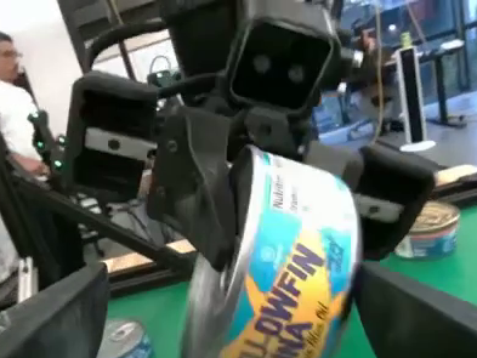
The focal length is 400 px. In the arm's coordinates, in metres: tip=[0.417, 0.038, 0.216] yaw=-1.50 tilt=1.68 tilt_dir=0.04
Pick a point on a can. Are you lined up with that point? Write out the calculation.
Can: pixel (284, 285)
Spot straight below the gripper: (241, 282)
Offset right in the picture ≈ 0.010 m
Offset up in the picture ≈ -0.010 m
Picture right, in the arm's axes = (cos(yaw), sin(yaw)) = (cos(-1.50), sin(-1.50)) = (0.071, -0.997)
Picture up, in the arm's axes = (-sin(yaw), cos(yaw)) = (0.997, 0.071)
Move = offset right × picture right + offset up × picture up = 0.010 × (0.071, -0.997) + (-0.010) × (0.997, 0.071) = (-0.009, -0.011) m
Target = tip + move = (0.417, 0.038) + (-0.009, -0.011) = (0.408, 0.027) m
Length of the move = √((-0.009)² + (-0.011)²) = 0.014 m
Lined up (within 0.02 m)? 0.014 < 0.02, so yes
